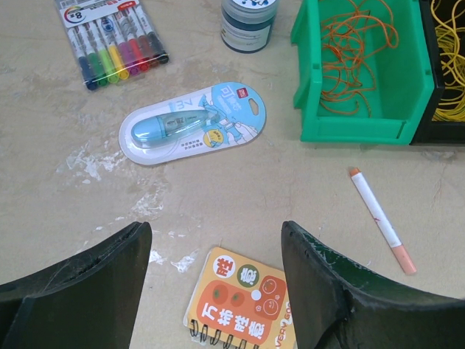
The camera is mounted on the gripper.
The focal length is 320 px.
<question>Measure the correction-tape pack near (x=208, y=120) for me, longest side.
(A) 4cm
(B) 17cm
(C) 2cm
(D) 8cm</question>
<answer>B</answer>
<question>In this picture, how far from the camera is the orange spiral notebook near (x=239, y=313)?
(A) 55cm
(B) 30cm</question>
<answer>B</answer>
